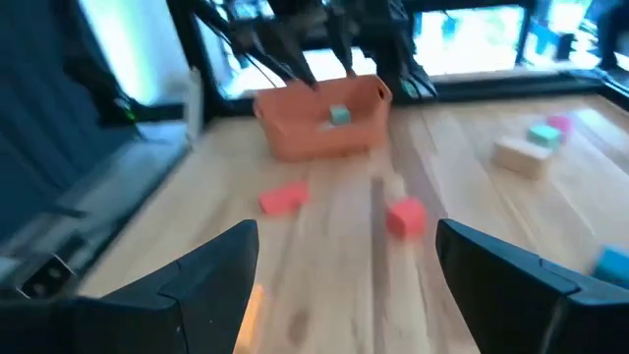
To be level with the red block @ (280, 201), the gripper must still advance 0.270 m.
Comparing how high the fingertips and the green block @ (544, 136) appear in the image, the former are lower.
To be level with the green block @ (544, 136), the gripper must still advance 0.319 m.
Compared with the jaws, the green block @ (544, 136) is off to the right.
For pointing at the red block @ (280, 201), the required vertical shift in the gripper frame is down.
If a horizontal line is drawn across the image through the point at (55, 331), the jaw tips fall above it.
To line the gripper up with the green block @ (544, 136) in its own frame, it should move 0.287 m to the right and 0.041 m down.
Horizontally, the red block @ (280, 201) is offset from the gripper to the left.
